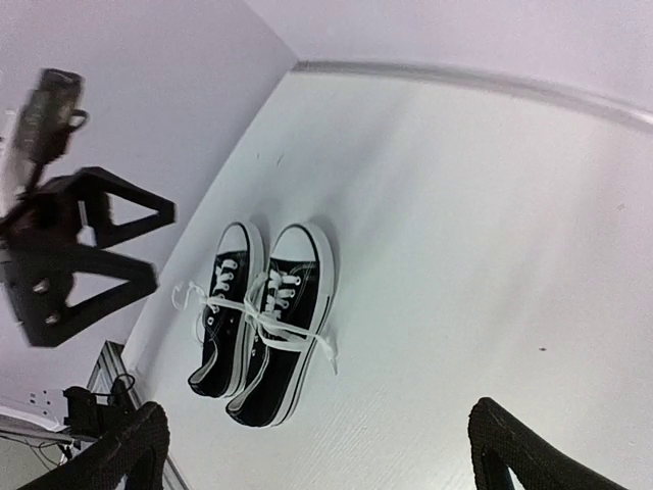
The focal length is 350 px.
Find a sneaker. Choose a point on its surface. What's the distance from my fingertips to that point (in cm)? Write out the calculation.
Where the fingertips would meet: at (327, 421), depth ≈ 9.4 cm
Sneaker: at (296, 288), depth ≈ 41.5 cm
Forward = object depth − fingertip depth = 41.5 − 9.4 = 32.1 cm
Right of the fingertips ≈ -2.9 cm
Down from the fingertips ≈ 0.0 cm
Distance = √(forward² + right² + down²) = √(32.1² + (-2.9)² + 0.0²) = 32.2 cm
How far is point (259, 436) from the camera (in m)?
0.39
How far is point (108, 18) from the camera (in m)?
0.43
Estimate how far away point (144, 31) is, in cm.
48.3
